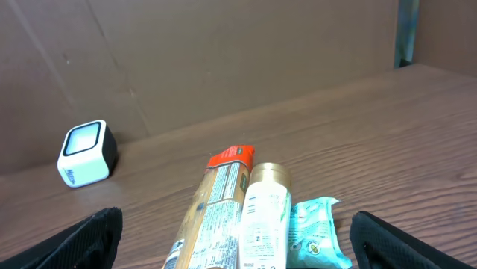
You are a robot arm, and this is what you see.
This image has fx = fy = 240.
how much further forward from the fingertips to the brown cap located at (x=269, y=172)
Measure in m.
0.150
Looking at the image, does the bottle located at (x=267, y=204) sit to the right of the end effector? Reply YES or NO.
YES.
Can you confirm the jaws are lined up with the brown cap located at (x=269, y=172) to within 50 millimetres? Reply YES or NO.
NO.
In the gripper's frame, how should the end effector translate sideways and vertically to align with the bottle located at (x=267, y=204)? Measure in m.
right by 0.029 and down by 0.089
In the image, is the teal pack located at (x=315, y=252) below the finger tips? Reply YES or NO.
YES.
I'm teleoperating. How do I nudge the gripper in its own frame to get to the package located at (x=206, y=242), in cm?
left by 2.9, down by 11.7 and forward by 9.3
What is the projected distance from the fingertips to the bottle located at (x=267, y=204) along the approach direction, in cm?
11.4
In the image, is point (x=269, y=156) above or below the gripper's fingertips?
Above.
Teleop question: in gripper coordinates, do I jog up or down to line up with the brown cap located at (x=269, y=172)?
down
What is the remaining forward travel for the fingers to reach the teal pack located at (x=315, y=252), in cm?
9.0
